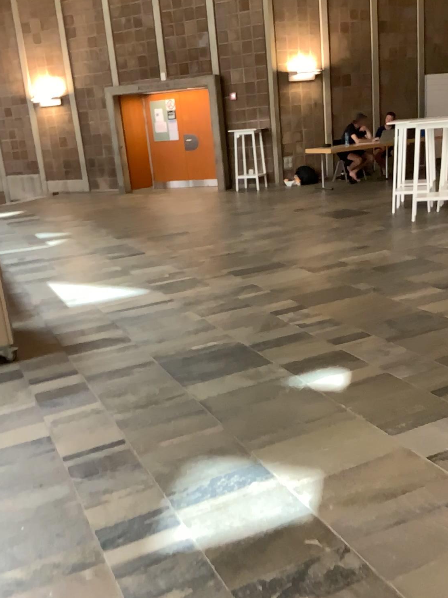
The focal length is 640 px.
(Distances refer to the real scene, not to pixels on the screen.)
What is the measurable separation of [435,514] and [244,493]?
736 mm

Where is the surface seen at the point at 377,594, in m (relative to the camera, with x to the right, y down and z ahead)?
(0.48, 0.91, 1.97)

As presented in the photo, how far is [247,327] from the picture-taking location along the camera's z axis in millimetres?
4558

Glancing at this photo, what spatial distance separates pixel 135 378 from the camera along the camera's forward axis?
3868 mm

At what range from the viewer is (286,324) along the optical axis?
14.9 feet

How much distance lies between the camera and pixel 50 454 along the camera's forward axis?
10.1ft

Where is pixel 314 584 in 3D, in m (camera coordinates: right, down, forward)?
(0.29, 0.91, 2.04)

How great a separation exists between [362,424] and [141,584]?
4.44 ft

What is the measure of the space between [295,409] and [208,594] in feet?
4.43

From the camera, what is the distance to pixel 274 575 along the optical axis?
210 centimetres

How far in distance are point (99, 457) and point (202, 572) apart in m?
0.99

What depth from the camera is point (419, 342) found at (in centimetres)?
396

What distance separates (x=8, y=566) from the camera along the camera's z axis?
7.53ft

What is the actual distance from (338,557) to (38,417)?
1918 millimetres

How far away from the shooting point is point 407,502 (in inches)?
94.5

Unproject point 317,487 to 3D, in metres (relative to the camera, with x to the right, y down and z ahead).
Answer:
(0.37, 0.76, 2.56)

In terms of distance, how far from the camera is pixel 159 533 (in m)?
2.39
